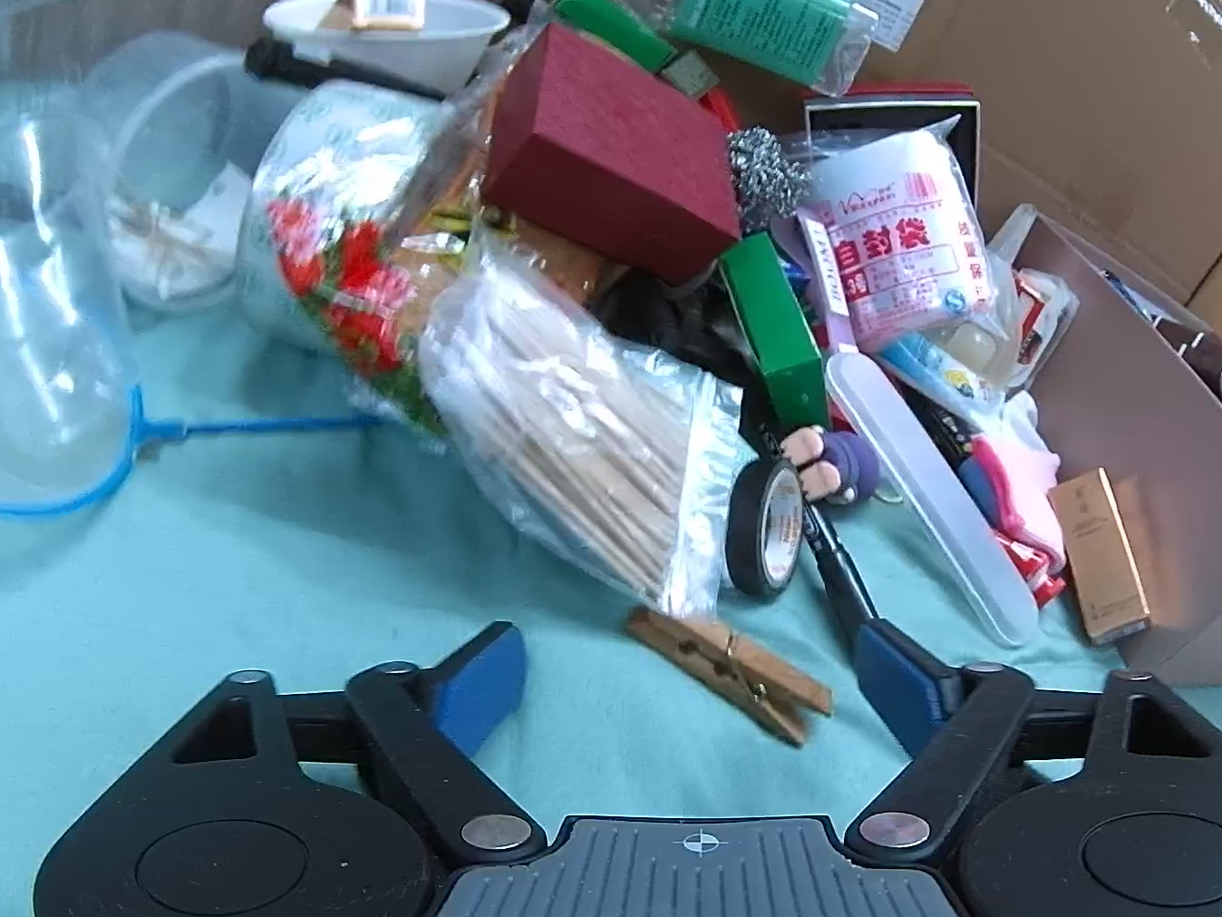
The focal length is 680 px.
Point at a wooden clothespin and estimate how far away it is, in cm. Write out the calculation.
Location: (771, 689)
Edge pixels: (637, 609), (799, 709)
Size in pixels = sqrt((799 - 637)^2 + (709 - 609)^2) = 190 px
Real size ≈ 5.4 cm
Distance from the camera = focal length * real size / size in pixels = 680 * 5.4 / 190 = 19.3 cm
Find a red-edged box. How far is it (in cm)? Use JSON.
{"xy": [600, 153], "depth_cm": 18.5}
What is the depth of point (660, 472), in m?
0.17
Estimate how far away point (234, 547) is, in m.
0.14
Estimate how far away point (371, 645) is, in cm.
14.6
